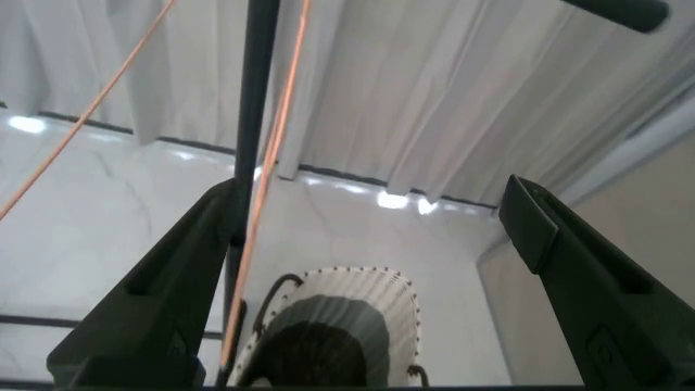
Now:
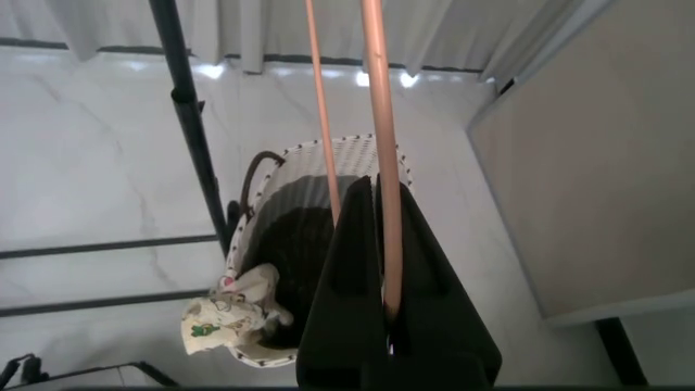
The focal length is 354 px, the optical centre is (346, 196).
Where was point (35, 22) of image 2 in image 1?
[114, 109]
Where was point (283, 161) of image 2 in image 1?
[302, 282]
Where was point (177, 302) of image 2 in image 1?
out of view
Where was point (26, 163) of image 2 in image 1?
[62, 229]
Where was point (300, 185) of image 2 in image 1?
[311, 302]
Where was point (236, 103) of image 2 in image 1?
[265, 204]
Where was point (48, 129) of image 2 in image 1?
[92, 201]
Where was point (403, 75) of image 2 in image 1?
[422, 201]
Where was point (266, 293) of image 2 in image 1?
out of view
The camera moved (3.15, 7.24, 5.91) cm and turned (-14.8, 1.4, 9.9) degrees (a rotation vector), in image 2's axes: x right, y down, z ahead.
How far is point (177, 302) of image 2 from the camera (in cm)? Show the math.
Same point in image 1: out of view, so can't triangulate
Depth by eye ~ 95.5 cm
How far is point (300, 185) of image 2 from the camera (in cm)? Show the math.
Same point in image 1: (311, 302)
Lens distortion: small
With the camera's turn undone = (311, 302) rotated by (14.8, -1.4, -9.9) degrees = (314, 213)
Parallax in y = 213 - 185 = 28 px
Pixels from centre = 213 - 196 = 17 px
Depth = (focal length * move down - pixels from centre * move ahead) / parallax = (354 * 7.24 - 17 * 5.91) / 28 = (2562.96 - 100.47) / 28 = 2462.49 / 28 = 87.9 cm
